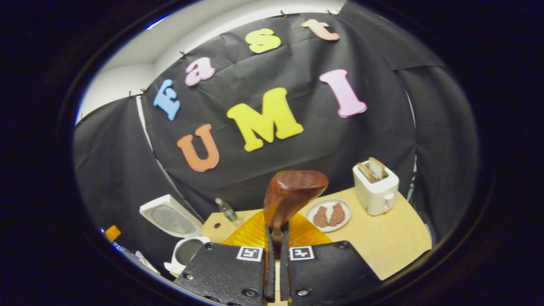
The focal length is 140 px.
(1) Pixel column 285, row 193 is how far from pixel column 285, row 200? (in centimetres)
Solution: 0.7 cm
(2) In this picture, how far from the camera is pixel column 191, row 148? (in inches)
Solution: 32.1 in
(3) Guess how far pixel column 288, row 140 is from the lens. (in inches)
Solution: 28.5 in
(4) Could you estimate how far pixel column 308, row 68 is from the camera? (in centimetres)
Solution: 58.4 cm
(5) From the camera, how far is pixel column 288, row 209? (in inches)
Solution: 3.3 in
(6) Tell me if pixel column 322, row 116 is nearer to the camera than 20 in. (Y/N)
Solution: N
